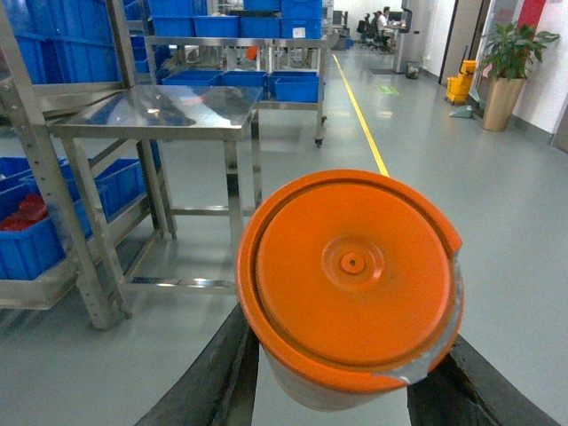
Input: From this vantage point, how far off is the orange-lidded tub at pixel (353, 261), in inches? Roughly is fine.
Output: 3
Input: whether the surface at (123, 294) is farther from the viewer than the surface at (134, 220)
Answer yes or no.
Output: no
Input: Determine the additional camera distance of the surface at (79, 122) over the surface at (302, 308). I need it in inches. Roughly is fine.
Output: 38
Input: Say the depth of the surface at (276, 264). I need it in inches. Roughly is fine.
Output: 3
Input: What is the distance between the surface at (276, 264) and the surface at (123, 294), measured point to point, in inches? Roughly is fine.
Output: 57
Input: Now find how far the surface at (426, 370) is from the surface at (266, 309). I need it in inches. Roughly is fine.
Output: 1
